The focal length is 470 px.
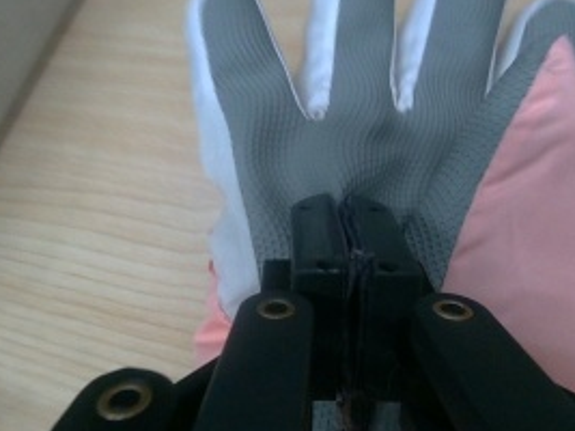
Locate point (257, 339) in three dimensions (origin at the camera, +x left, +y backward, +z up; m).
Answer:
(0.004, -0.066, -0.018)

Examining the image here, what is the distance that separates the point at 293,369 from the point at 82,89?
0.230 meters

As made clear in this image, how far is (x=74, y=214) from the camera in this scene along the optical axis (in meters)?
0.209

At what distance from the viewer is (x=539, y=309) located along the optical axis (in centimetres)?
12.6

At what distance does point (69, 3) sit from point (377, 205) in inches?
9.95

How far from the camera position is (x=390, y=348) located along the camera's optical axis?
80mm

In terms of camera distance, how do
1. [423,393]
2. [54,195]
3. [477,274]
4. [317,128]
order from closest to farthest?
[423,393] < [477,274] < [317,128] < [54,195]

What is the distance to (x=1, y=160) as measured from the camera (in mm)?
238

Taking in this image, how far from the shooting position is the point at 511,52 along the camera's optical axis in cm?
17.7

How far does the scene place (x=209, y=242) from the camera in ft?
0.553

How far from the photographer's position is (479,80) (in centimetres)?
17.4

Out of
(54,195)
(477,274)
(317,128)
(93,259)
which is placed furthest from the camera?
(54,195)

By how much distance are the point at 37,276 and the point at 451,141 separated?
0.579ft

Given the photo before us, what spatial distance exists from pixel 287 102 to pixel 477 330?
121 mm

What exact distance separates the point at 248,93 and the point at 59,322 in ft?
0.386

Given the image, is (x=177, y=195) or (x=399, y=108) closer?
(x=399, y=108)

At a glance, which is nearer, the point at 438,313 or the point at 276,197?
the point at 438,313

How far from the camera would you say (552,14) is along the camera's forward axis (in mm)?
174

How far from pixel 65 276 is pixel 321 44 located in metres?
0.143

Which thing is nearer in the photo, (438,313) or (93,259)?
(438,313)

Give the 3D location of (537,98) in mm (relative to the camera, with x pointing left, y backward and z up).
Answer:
(-86, -159, 40)

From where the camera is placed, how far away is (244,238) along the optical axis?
5.52 inches

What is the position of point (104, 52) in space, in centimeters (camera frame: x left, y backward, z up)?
(9.9, -25.3, 8.8)
